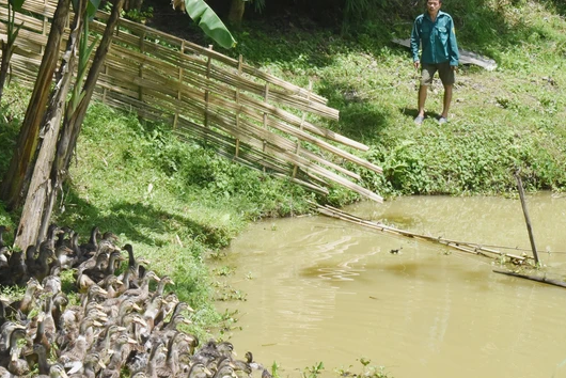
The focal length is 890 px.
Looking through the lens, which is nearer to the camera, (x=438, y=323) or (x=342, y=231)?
(x=438, y=323)

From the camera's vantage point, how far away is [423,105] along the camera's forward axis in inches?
491

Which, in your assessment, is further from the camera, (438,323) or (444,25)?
(444,25)

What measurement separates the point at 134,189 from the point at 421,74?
5019 millimetres

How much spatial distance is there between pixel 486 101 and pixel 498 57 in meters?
2.73

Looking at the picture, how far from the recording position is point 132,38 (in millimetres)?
9999

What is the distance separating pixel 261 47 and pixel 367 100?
6.76ft

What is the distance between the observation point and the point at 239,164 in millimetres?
10493

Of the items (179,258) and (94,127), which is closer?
(179,258)

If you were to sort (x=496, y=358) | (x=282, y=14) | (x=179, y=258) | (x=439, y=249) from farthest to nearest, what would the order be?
(x=282, y=14) → (x=439, y=249) → (x=179, y=258) → (x=496, y=358)

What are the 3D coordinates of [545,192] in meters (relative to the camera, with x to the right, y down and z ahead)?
(3.52, 0.05, 11.99)

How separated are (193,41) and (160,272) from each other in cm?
715

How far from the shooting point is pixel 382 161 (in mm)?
11434

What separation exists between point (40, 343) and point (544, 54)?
1416 centimetres

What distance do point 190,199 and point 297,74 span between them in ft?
14.5

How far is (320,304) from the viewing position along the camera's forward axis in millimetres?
7269

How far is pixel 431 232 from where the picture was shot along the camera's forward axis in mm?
9881

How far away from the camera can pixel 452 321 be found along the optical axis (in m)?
7.04

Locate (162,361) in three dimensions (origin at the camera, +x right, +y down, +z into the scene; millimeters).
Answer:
(-679, 974, 4983)

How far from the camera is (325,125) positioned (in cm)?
1194

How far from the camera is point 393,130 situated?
476 inches

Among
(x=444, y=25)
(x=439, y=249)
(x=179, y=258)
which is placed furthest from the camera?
(x=444, y=25)

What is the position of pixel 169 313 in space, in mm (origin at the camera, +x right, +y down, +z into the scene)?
(-783, 856, 6076)
